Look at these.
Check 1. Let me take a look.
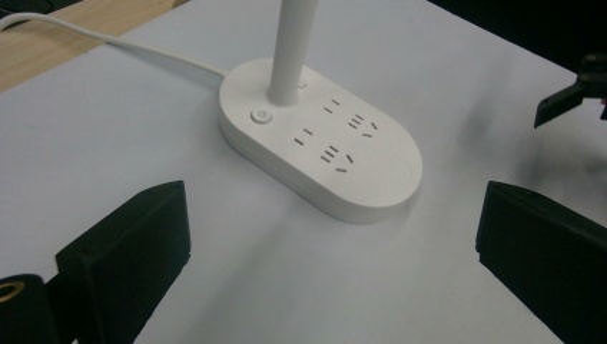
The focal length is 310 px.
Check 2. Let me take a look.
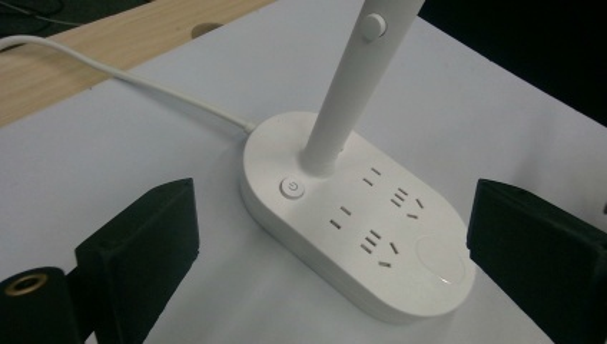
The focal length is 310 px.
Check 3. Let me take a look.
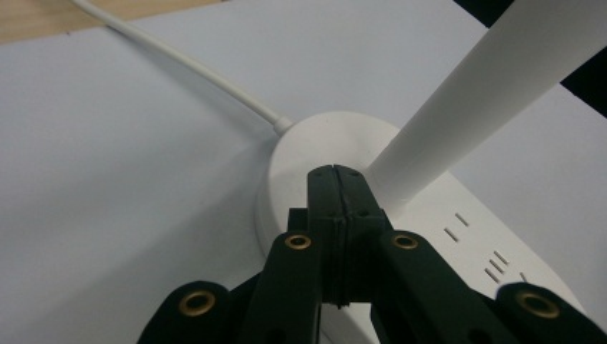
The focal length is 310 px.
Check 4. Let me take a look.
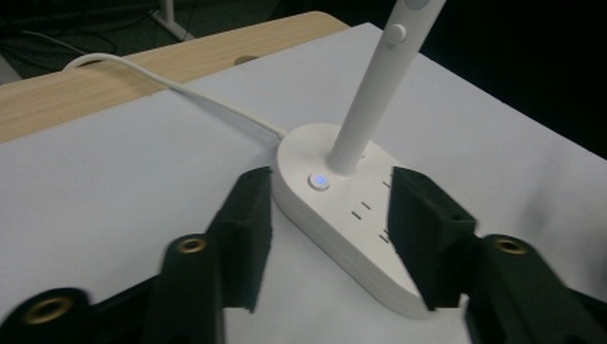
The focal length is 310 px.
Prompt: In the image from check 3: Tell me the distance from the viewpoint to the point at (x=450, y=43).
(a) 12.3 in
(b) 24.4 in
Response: a

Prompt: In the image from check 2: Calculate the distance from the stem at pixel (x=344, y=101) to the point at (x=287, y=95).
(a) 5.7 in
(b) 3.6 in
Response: a

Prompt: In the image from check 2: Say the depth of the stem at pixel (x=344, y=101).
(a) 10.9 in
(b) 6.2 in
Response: b

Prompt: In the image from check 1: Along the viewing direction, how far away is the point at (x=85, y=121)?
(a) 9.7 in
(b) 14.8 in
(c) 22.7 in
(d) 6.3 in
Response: a

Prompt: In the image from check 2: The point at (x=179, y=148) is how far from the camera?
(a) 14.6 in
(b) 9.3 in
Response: b

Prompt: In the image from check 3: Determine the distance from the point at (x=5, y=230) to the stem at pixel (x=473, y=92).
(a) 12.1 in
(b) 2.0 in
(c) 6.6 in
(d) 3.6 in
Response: c

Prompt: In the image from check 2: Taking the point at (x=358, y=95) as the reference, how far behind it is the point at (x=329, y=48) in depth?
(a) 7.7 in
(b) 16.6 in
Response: a

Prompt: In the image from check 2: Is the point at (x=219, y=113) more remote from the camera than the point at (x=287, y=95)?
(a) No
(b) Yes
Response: a

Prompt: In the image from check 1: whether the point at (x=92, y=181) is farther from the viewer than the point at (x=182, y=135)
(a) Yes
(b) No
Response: b

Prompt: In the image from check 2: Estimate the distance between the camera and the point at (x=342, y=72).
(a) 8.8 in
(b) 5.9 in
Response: b

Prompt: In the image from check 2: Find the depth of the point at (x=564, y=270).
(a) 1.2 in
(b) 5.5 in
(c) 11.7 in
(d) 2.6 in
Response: d

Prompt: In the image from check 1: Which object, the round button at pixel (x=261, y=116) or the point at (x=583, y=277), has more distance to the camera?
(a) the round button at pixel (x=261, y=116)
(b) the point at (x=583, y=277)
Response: a

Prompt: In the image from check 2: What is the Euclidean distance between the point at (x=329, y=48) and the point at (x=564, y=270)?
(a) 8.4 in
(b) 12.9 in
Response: b

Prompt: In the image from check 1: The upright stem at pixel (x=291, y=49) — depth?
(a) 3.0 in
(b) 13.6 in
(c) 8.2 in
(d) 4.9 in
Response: c

